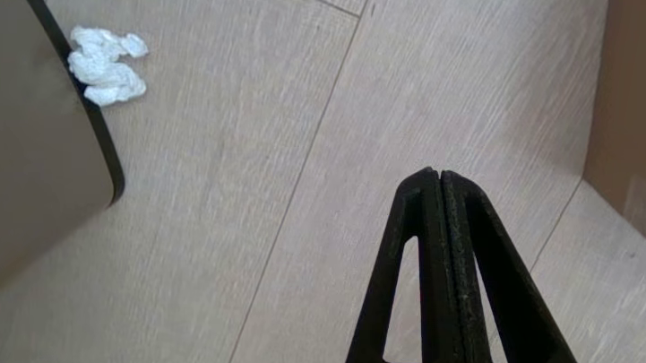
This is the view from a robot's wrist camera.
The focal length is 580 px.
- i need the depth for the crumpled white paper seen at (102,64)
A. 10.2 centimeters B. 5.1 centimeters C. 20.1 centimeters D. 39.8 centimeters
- D
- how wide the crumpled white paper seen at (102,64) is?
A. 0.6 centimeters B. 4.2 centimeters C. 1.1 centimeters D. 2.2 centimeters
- B
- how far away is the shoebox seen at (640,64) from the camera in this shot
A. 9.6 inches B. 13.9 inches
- B
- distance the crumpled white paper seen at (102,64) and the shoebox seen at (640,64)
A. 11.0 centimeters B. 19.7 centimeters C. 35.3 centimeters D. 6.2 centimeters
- C
